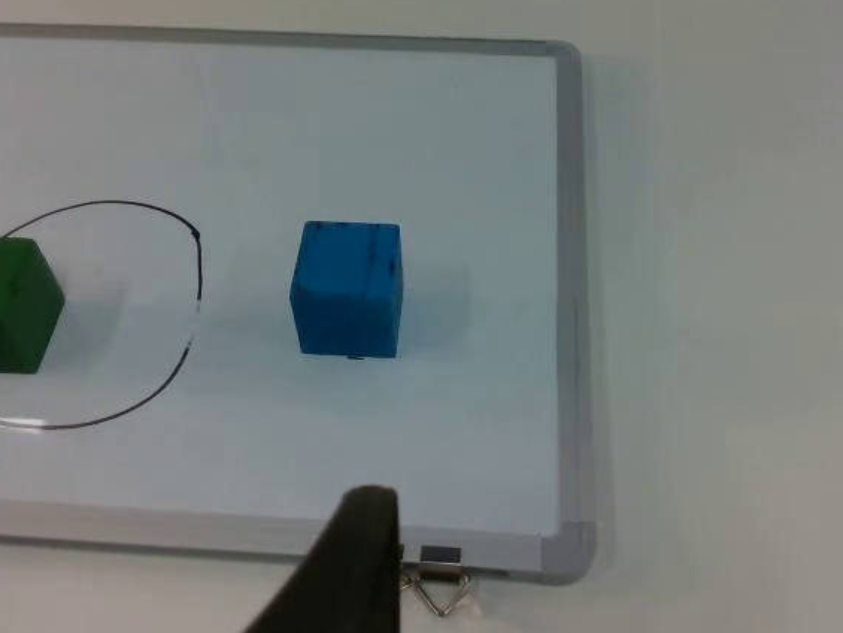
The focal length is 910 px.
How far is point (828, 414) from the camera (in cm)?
45.5
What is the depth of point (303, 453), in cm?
44.0
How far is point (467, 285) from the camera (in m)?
0.507
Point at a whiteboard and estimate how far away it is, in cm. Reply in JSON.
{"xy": [564, 294], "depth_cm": 50.2}
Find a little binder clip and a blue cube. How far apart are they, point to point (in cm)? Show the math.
Little binder clip: at (442, 588), depth ≈ 40.1 cm
Blue cube: at (348, 288), depth ≈ 43.6 cm
Difference across the image ≈ 14.0 cm
Depth difference = 43.6 − 40.1 = 3.5 cm
Total distance = √(difference across the image² + depth difference²) = √(14.0² + 3.5²) = 14.4 cm
